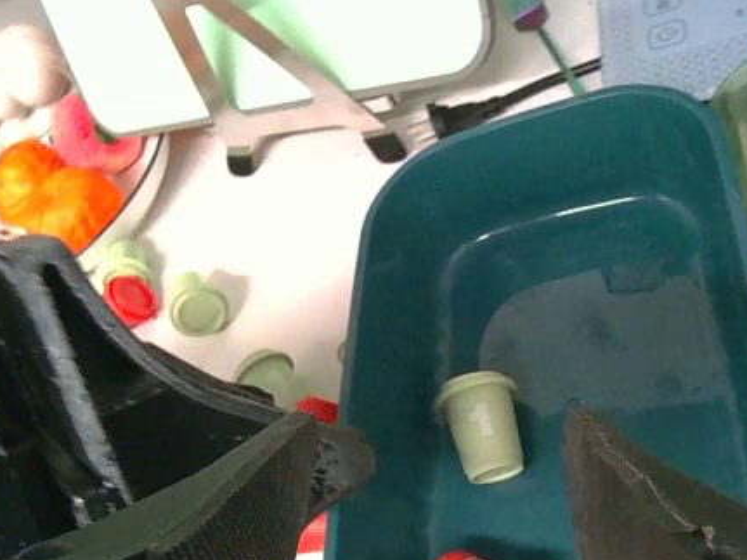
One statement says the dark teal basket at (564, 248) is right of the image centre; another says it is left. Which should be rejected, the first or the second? the second
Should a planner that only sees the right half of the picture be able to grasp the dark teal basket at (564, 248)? yes
